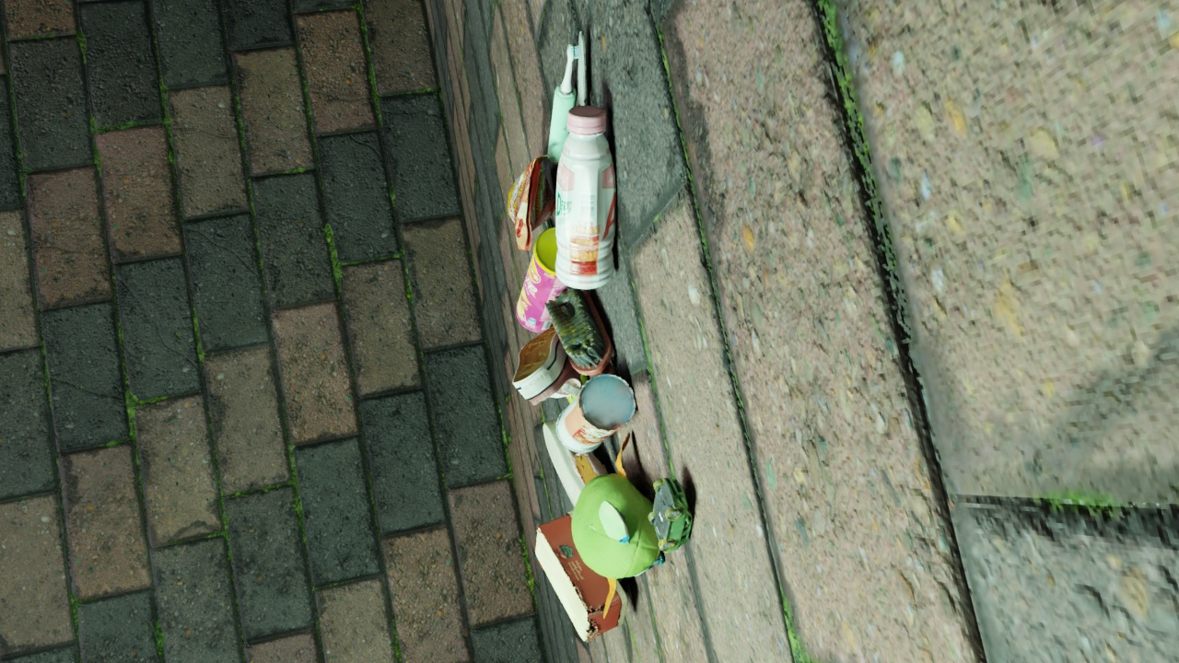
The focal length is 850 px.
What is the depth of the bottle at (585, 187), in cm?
92.4
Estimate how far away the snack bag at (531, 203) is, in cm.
118.3
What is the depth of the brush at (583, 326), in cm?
109.7
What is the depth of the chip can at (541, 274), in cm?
119.5
